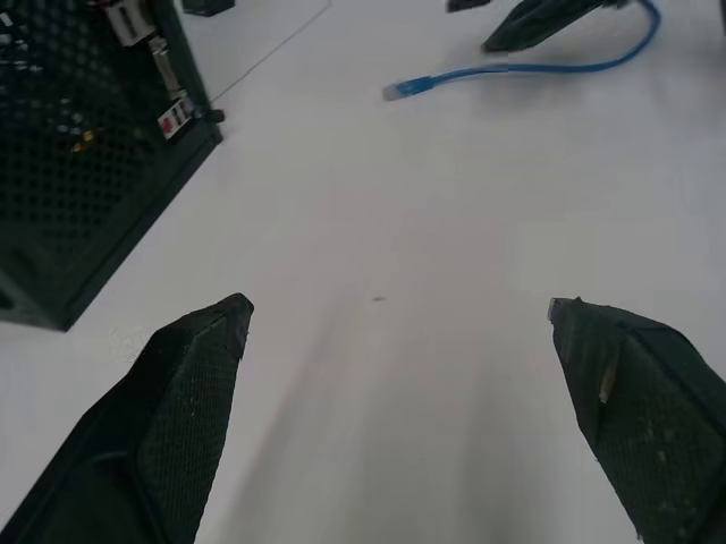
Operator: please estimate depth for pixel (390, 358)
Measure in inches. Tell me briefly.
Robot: Close to 7.5 inches.
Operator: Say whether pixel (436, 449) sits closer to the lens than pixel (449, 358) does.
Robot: yes
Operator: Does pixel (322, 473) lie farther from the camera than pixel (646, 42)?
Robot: no
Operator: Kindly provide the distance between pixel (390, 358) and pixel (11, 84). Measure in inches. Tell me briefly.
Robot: Around 7.8 inches, point to point.
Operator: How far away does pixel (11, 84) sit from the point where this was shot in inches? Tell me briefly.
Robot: Somewhere near 7.3 inches.
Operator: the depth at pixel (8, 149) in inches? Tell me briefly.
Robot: Looks like 7.4 inches.
